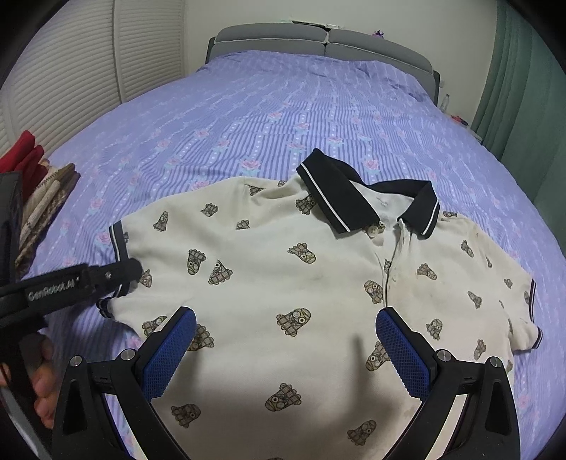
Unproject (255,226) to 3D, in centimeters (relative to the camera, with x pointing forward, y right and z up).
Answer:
(17.8, -2.4, 1.4)

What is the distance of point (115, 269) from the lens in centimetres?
12.5

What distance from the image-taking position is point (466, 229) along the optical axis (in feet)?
0.648

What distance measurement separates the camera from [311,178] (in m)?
0.195

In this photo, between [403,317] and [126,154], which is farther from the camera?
[126,154]

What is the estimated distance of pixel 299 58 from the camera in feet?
3.247

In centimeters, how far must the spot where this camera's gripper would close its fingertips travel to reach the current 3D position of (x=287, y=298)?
1.6

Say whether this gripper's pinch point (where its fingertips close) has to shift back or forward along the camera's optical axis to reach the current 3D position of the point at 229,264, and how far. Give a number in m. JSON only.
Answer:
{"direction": "forward", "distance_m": 0.027}

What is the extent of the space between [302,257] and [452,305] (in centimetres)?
14.8

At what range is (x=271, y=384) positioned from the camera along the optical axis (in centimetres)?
11.5

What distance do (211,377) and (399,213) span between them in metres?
0.217

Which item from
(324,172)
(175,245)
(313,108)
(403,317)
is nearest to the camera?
(403,317)

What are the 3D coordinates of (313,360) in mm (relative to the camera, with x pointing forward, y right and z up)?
(125, 18, -74)

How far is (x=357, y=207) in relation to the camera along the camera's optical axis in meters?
0.183

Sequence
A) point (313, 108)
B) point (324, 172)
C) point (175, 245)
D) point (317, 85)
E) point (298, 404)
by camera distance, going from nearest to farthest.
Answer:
1. point (298, 404)
2. point (175, 245)
3. point (324, 172)
4. point (313, 108)
5. point (317, 85)

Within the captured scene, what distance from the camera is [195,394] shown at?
4.16 inches

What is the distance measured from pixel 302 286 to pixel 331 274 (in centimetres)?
2.5

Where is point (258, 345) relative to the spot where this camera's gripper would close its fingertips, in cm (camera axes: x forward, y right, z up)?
(-0.2, -1.8, -2.8)

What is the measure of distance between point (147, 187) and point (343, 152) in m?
0.254

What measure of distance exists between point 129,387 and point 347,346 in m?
0.128

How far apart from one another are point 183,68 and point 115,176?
2191 millimetres

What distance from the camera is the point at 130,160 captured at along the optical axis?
0.249 metres

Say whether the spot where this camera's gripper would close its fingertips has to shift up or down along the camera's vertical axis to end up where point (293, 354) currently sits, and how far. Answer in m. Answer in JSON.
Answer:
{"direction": "down", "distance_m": 0.034}

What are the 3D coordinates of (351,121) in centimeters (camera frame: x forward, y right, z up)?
(34.8, 12.3, 22.8)

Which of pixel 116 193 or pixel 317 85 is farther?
pixel 317 85

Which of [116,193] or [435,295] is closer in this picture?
[435,295]

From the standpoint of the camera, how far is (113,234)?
6.77 inches
